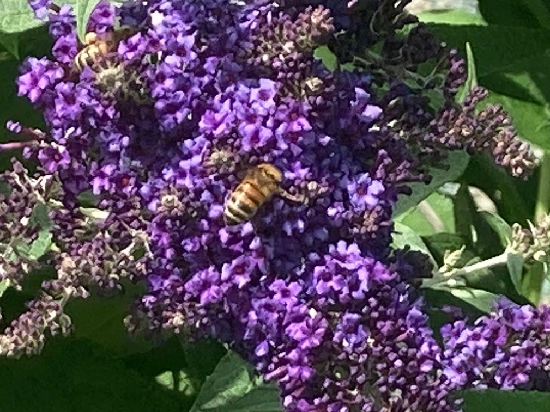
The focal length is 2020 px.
Input: What is the direct line distance between the honey bee at pixel (254,194) and the spot at pixel (313,31)?
Output: About 35 mm.
Input: I need to know if the honey bee at pixel (254,194) is closer than 200 mm to the camera. (yes/no)
Output: No.
Input: How far back from the lens is the spot at pixel (282,325)?
Output: About 383 mm.
Input: Distance of the spot at pixel (101,47) from the lens?
Output: About 396 mm.
Input: i need the depth for the spot at pixel (313,31)
Output: About 391 mm.
Input: Is the spot at pixel (109,239) out past 200 mm from the camera? (yes/no)
Output: Yes.
Input: What distance separates the spot at pixel (282,325) from the spot at pixel (109,239)?
Output: About 40 mm.
